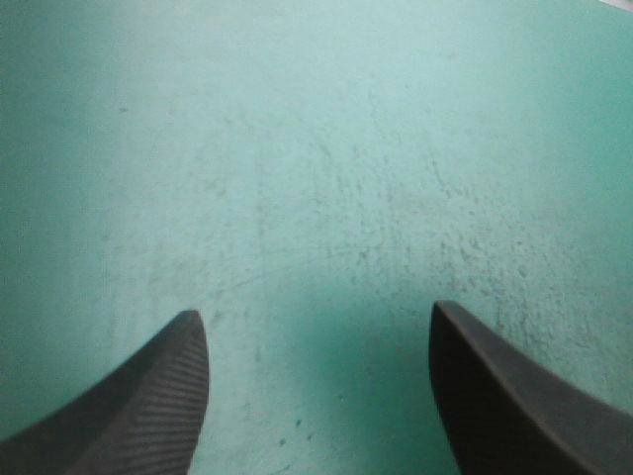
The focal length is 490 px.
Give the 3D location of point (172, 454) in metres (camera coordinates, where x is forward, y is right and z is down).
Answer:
(0.094, -0.027, 0.046)

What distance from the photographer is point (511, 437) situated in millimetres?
76

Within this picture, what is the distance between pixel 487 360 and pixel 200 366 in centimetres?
6.1

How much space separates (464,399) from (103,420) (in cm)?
6.6

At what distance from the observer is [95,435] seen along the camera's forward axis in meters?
0.07

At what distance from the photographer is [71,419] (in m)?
0.07

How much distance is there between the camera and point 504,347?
92 mm

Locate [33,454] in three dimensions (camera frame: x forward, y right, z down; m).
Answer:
(0.064, -0.036, 0.031)

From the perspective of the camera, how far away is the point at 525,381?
81 millimetres

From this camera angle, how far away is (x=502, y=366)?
8.6cm

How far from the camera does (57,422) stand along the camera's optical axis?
0.240 feet

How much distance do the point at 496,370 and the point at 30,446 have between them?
0.07 metres

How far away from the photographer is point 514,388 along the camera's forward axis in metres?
0.08

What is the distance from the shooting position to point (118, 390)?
0.08 m

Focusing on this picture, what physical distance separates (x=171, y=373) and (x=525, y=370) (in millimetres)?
64

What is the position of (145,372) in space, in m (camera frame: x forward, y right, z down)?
(0.087, -0.029, 0.028)
